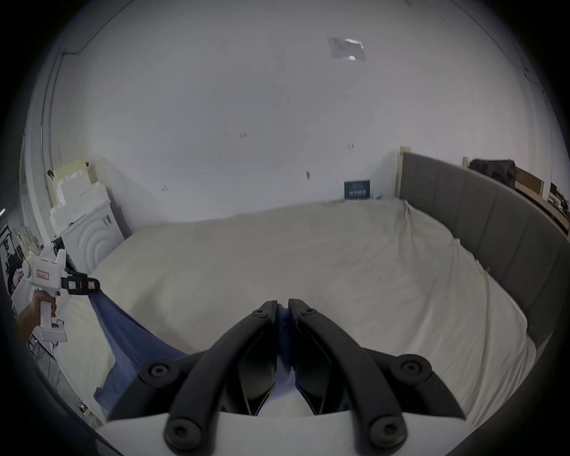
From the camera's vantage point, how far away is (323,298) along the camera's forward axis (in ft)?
1.378

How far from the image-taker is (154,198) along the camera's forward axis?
3.319 feet

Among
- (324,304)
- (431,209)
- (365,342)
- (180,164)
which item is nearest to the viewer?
(365,342)

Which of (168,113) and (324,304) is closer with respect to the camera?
(324,304)

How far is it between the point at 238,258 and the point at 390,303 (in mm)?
529

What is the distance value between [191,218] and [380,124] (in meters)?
1.388

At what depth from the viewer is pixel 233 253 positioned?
0.651 m

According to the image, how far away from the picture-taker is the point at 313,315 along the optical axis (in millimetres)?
81

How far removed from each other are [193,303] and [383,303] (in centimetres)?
54.4

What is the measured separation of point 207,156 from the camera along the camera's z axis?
2.931 ft

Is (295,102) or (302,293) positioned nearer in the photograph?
(302,293)

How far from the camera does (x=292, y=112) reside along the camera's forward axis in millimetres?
788

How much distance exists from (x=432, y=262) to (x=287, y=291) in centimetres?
49.1

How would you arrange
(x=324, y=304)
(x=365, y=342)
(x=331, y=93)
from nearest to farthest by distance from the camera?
(x=365, y=342) → (x=324, y=304) → (x=331, y=93)

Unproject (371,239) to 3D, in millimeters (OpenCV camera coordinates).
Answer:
(327, 44, 589)

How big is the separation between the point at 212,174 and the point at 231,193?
164 millimetres

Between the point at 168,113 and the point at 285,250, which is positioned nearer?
the point at 285,250

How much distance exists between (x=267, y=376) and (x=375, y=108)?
1171 mm

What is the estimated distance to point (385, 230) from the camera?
619mm

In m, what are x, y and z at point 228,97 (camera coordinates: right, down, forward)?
(-0.319, -0.730, 0.732)

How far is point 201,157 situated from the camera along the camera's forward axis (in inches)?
35.19

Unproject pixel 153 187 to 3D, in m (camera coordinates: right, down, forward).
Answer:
(-0.958, -0.294, 0.970)

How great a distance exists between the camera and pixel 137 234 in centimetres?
98.9
